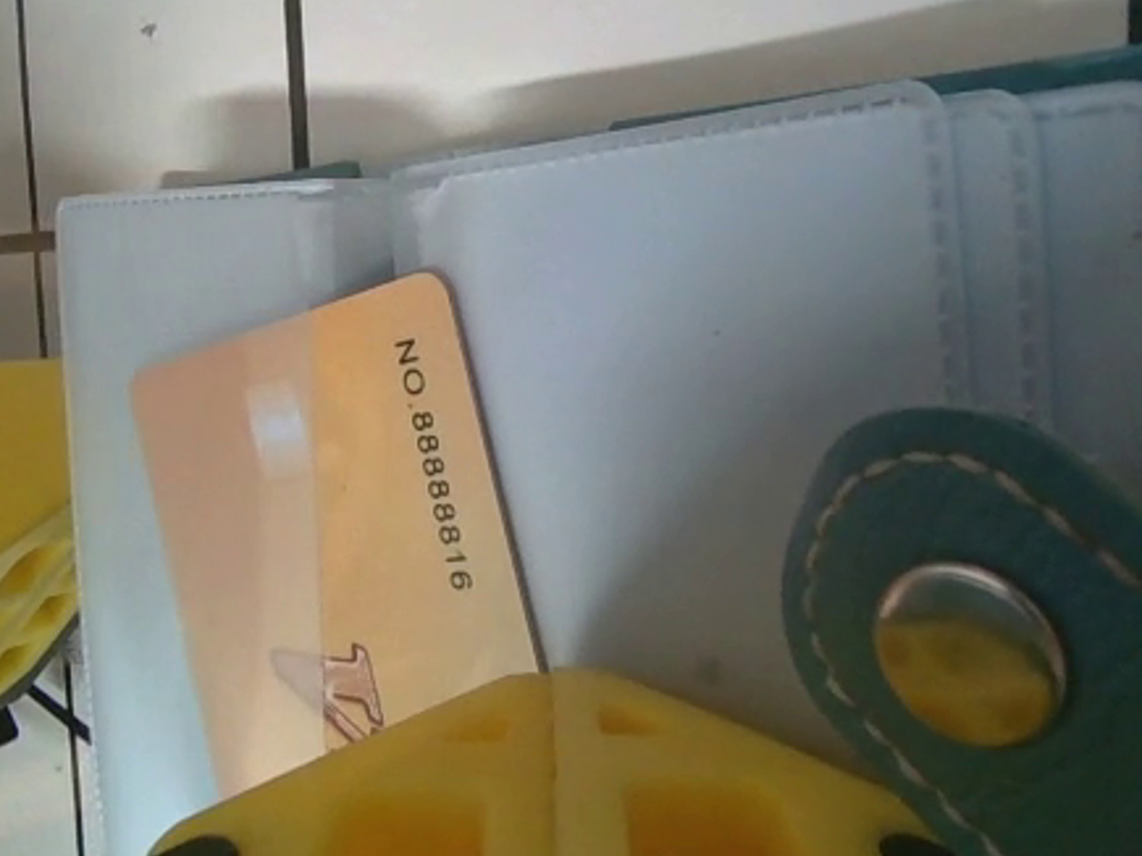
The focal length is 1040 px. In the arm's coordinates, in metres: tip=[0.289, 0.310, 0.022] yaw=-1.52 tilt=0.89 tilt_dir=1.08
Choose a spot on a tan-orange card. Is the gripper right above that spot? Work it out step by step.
Tan-orange card: at (311, 521)
Where the gripper would land: (639, 695)
Offset right in the image ≈ -0.030 m
Offset up in the image ≈ 0.016 m
Image right, in the arm's axes = (cos(yaw), sin(yaw)) = (cos(-1.52), sin(-1.52)) = (0.051, -0.999)
Image up, in the arm's axes = (-sin(yaw), cos(yaw)) = (0.999, 0.051)
Move = offset right × image right + offset up × image up = -0.030 × (0.051, -0.999) + 0.016 × (0.999, 0.051) = (0.014, 0.031) m
Goal = tip + move = (0.289, 0.310) + (0.014, 0.031) = (0.303, 0.341) m
Distance to move = √(0.014² + 0.031²) = 0.034 m
Lined up (within 0.02 m)? 0.034 ≥ 0.02, so no
